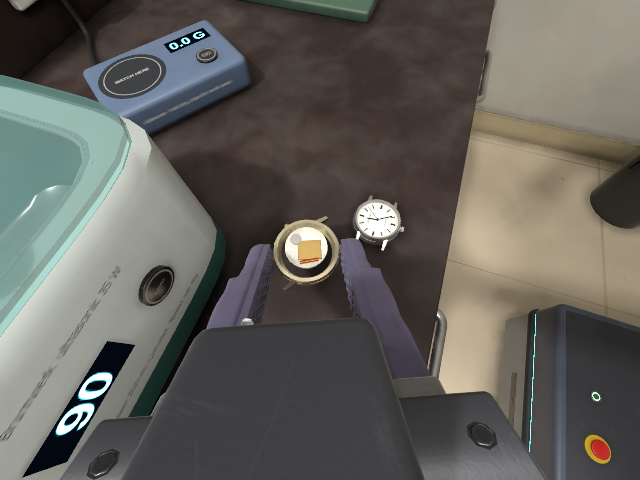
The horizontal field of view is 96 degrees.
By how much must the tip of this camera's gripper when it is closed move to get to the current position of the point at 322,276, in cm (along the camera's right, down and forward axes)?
(0.9, 1.2, -0.7)

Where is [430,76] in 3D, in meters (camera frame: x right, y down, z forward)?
(0.118, -0.175, 0.306)

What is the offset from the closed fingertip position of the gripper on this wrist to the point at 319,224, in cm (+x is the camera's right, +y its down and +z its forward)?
(0.7, -1.8, 0.4)

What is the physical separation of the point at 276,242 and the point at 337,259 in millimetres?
37

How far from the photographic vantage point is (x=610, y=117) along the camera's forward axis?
3.435ft

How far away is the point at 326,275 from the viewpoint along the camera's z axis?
16.3 centimetres

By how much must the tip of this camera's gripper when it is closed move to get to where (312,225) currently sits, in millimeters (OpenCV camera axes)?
(3, -17, 8)

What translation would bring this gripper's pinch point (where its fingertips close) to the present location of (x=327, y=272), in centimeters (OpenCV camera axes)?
(1.2, 1.0, -0.6)

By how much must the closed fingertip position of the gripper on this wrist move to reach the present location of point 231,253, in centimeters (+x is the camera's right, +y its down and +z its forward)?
(-6.2, 0.2, 5.7)

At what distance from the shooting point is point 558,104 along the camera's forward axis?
3.505ft

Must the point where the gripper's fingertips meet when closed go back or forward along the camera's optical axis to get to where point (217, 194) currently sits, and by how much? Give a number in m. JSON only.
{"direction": "forward", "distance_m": 0.081}

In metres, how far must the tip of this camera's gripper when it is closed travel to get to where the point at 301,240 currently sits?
0.010

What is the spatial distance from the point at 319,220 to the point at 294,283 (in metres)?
0.042

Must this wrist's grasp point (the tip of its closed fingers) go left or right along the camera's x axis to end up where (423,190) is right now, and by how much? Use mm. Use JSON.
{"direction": "right", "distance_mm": 97}

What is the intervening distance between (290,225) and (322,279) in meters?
0.038

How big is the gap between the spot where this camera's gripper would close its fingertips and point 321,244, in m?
0.011

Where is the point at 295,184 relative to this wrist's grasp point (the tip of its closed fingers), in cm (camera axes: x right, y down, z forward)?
(-1.4, -5.7, 8.3)

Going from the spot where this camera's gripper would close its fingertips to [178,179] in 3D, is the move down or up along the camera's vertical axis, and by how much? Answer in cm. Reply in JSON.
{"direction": "up", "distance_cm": 4.1}

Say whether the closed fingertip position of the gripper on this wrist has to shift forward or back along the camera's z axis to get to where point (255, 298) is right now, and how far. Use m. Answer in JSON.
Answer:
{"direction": "back", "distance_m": 0.051}

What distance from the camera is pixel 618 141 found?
1.101 m
